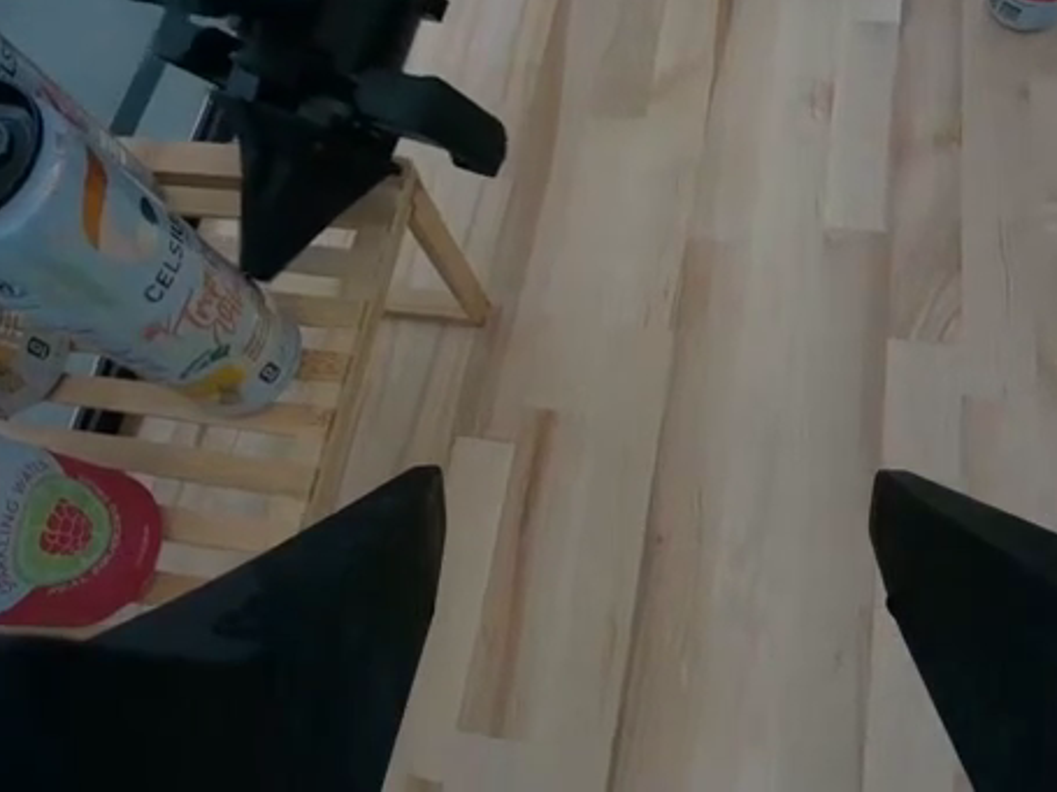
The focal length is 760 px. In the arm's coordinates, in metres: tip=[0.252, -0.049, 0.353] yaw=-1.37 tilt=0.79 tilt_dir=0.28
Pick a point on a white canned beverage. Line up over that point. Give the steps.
White canned beverage: at (3, 203)
Going straight down, the gripper lands at: (679, 675)
Gap right in the image ≈ -0.178 m
Gap up in the image ≈ 0.103 m
Image right, in the arm's axes = (cos(yaw), sin(yaw)) = (cos(-1.37), sin(-1.37)) = (0.199, -0.980)
Image up, in the arm's axes = (-sin(yaw), cos(yaw)) = (0.980, 0.199)
Move = gap right · image right + gap up · image up = -0.178 · (0.199, -0.980) + 0.103 · (0.980, 0.199) = (0.066, 0.195) m
Target = tip + move = (0.252, -0.049) + (0.066, 0.195) = (0.318, 0.146) m
Length of the move = √(0.066² + 0.195²) = 0.206 m
Lined up before moving (within 0.02 m)? 0.206 ≥ 0.02, so no
